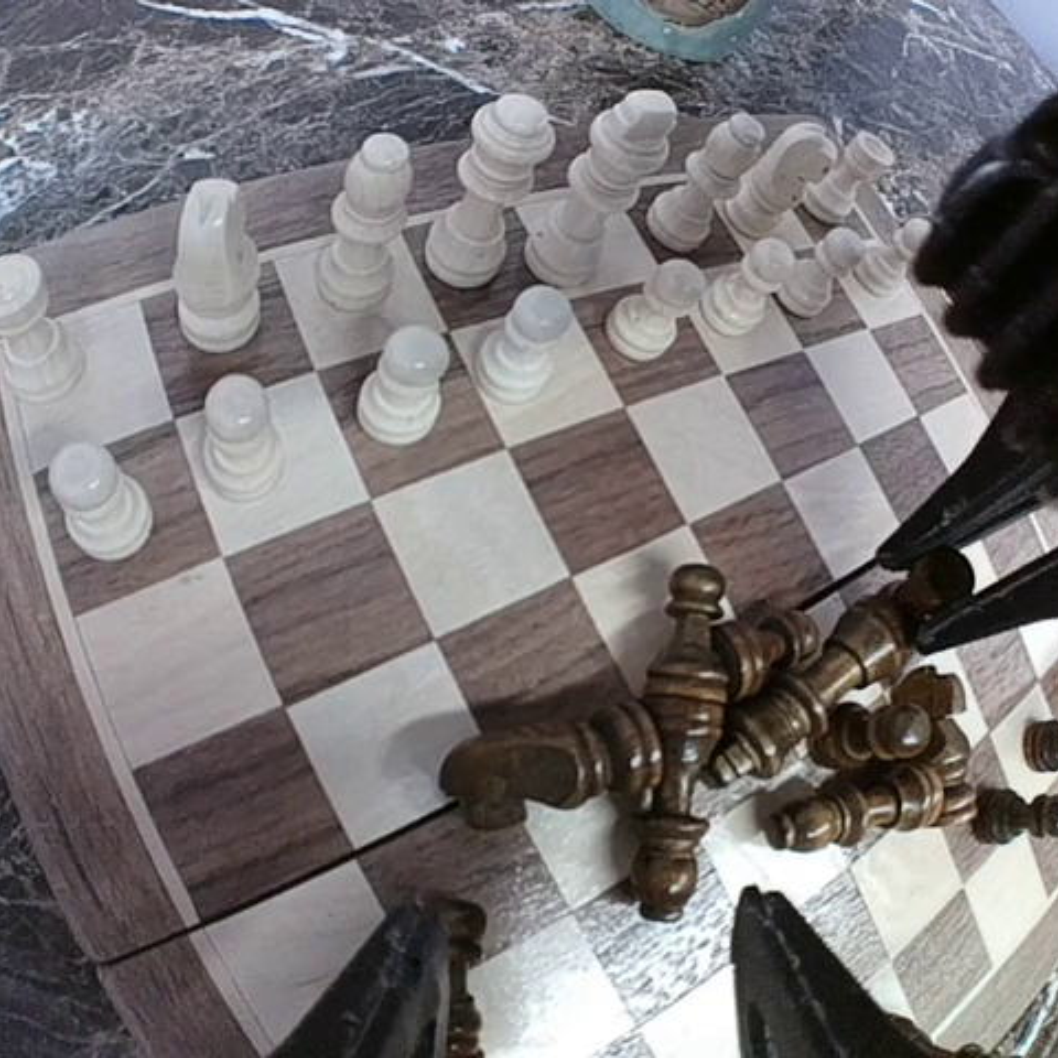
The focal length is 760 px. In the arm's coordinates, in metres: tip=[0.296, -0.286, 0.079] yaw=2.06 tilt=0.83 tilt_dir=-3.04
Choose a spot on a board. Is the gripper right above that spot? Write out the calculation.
Board: pixel (228, 710)
Spot straight below the gripper: (506, 895)
Gap right in the picture ≈ -0.052 m
Gap up in the picture ≈ 0.032 m
Picture right, in the arm's axes = (cos(yaw), sin(yaw)) = (cos(2.06), sin(2.06)) = (-0.470, 0.883)
Picture up, in the arm's axes = (-sin(yaw), cos(yaw)) = (-0.883, -0.470)
Move = gap right × picture right + gap up × picture up = -0.052 × (-0.470, 0.883) + 0.032 × (-0.883, -0.470) = (-0.004, -0.061) m
Target = tip + move = (0.296, -0.286) + (-0.004, -0.061) = (0.292, -0.347) m
Distance to move = √((-0.004)² + (-0.061)²) = 0.061 m
Lined up (within 0.02 m)? 0.061 ≥ 0.02, so no
